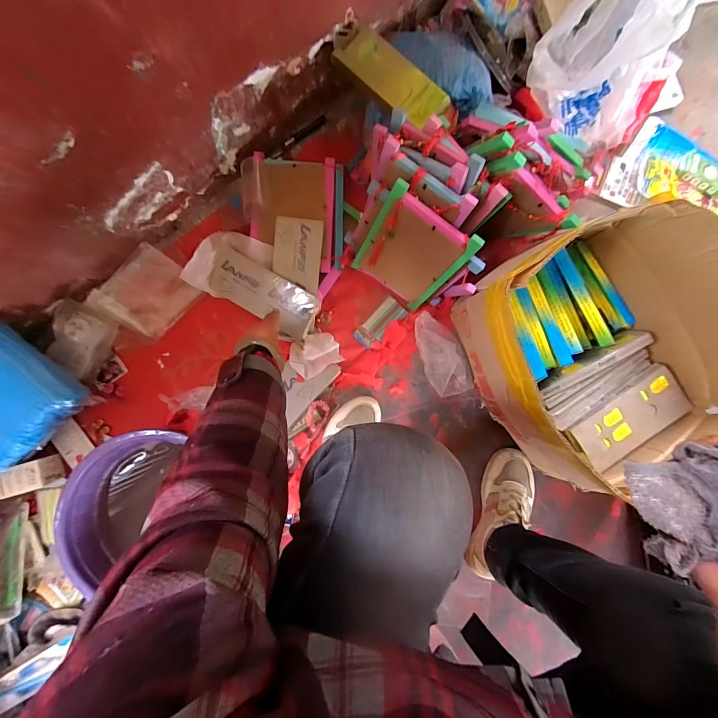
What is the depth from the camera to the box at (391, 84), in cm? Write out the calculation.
Edge pixels: (343, 37), (434, 116)
True size across the line of sight ≈ 19.9 cm
Apparent size = √((434 − 343)² + (116 − 37)²) = 121 px
Focal length ≈ 350 px
Distance from the camera = focal length × true size / apparent size = 350 × 19.9 / 121 = 57.6 cm
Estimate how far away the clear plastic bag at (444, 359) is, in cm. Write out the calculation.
Edge pixels: (427, 311), (456, 396)
True size across the line of sight ≈ 17.0 cm
Apparent size = √((456 − 427)² + (396 − 311)²) = 90 px
Distance from the camera = focal length × true size / apparent size = 350 × 17.0 / 90 = 66.1 cm
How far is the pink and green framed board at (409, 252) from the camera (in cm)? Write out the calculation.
Edge pixels: (387, 193), (473, 257)
True size across the line of sight ≈ 18.0 cm
Apparent size = √((473 − 387)² + (257 − 193)²) = 107 px
Distance from the camera = focal length × true size / apparent size = 350 × 18.0 / 107 = 58.9 cm
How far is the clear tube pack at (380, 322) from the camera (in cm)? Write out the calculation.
Edge pixels: (359, 344), (400, 303)
True size across the line of sight ≈ 11.2 cm
Apparent size = √((400 − 359)² + (344 − 303)²) = 58 px
Distance from the camera = focal length × true size / apparent size = 350 × 11.2 / 58 = 67.6 cm
